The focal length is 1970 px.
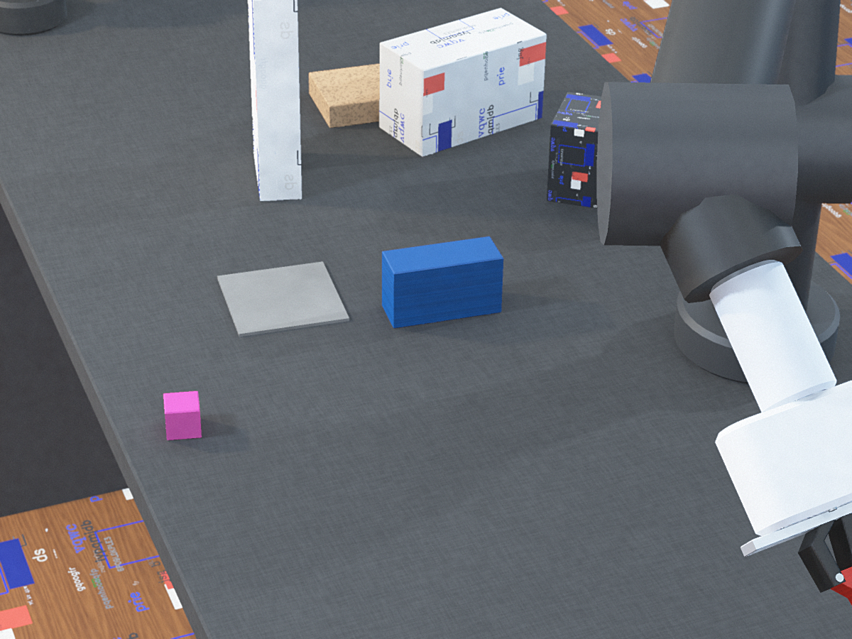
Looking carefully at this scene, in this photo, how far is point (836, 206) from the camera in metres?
3.156

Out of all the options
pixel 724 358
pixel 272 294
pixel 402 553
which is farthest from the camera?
pixel 272 294

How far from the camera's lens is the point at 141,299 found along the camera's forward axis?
1.546m

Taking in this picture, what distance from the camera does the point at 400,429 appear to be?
1.407 metres

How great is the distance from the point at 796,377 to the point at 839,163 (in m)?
0.349

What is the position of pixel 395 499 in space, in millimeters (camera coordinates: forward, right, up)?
(1340, -21, -123)

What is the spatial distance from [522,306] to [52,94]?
55.6 centimetres

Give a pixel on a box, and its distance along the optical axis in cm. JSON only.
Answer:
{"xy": [461, 81], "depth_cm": 173.4}

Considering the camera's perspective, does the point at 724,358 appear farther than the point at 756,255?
Yes

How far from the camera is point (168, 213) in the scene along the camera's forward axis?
1.659m

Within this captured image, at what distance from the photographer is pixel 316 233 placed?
64.38 inches

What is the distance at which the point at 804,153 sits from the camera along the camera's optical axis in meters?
1.368

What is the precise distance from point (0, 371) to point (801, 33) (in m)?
1.289

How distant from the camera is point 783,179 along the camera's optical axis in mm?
1072

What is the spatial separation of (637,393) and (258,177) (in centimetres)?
41.4

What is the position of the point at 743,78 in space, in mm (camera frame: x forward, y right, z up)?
(1109, 179, 136)

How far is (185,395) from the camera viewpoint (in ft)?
4.582

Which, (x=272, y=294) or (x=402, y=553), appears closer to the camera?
(x=402, y=553)
